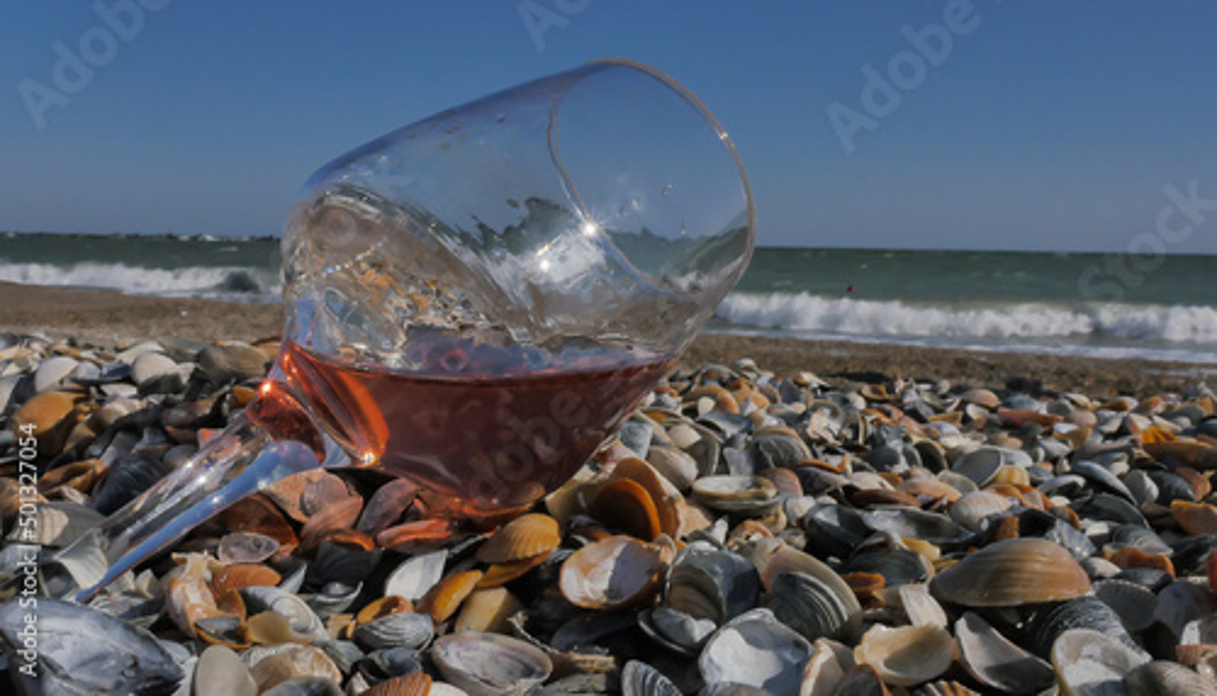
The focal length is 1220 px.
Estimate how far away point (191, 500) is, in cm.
25.8
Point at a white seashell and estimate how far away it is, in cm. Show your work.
Position in the image: (906, 653)
Edges: (855, 653), (952, 653)
Size in the image = 952 - 855 = 97 px
True size: about 2.1 cm
Distance = focal length * true size / size in the image = 1220 * 2.1 / 97 = 26.4 cm
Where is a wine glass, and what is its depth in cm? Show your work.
Position in the image: (475, 305)
Edges: (52, 592), (719, 130)
Size in the image = sqrt((719 - 52)^2 + (592 - 130)^2) = 811 px
True size: about 17.8 cm
Distance = focal length * true size / size in the image = 1220 * 17.8 / 811 = 26.8 cm
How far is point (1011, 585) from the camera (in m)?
0.277
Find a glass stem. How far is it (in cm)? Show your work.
Position in the image: (178, 504)
Edges: (45, 590), (327, 439)
Size in the image = sqrt((327 - 45)^2 + (590 - 439)^2) = 320 px
True size: about 6.8 cm
Distance = focal length * true size / size in the image = 1220 * 6.8 / 320 = 25.9 cm
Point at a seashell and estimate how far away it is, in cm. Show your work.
Position in the image: (1013, 575)
Edges: (931, 585), (1084, 570)
Size in the image = sqrt((1084 - 931)^2 + (585 - 570)^2) = 154 px
True size: about 3.5 cm
Distance = focal length * true size / size in the image = 1220 * 3.5 / 154 = 27.7 cm
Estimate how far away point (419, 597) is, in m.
0.288
